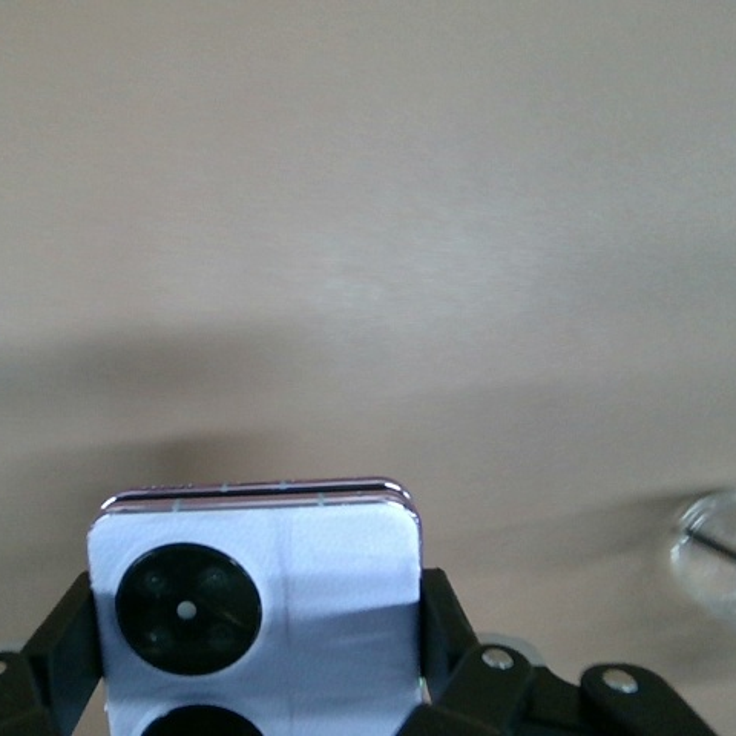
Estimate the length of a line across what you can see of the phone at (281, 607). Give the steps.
True span: about 7.0 cm
Opposite edges: (97, 609), (418, 606)
Span in pixels = sqrt((418 - 97)^2 + (609 - 606)^2) = 321 px
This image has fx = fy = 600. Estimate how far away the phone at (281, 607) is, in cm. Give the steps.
Depth = focal length * true span / span in pixels = 600 * 7.0 / 321 = 13.1 cm
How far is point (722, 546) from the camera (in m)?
0.28
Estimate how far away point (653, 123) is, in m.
0.27
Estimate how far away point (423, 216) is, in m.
0.27
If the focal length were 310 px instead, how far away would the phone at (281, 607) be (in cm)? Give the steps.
Depth = focal length * true span / span in pixels = 310 * 7.0 / 321 = 6.8 cm
